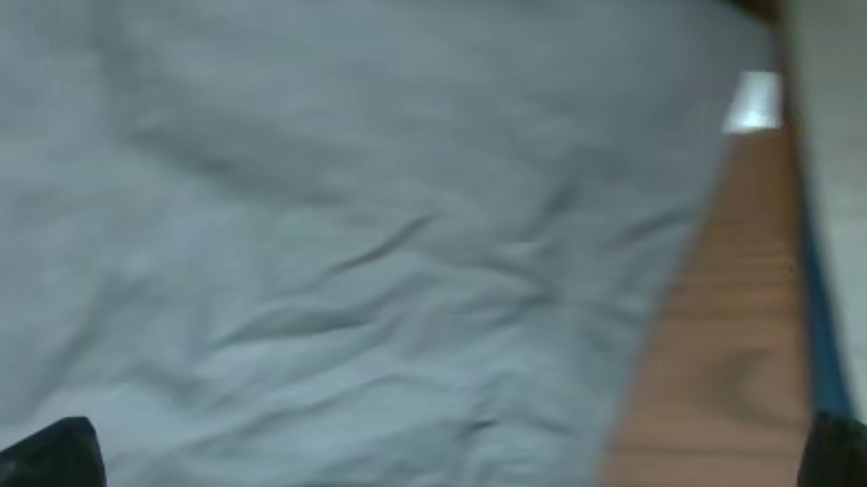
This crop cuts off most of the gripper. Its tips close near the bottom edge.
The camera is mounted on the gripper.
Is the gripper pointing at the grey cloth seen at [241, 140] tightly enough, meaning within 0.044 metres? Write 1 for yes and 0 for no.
0
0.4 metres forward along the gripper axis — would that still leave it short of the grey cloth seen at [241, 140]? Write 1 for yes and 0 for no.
0
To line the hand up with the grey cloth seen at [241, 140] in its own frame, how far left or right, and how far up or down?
left: 0.092 metres, then down: 0.030 metres
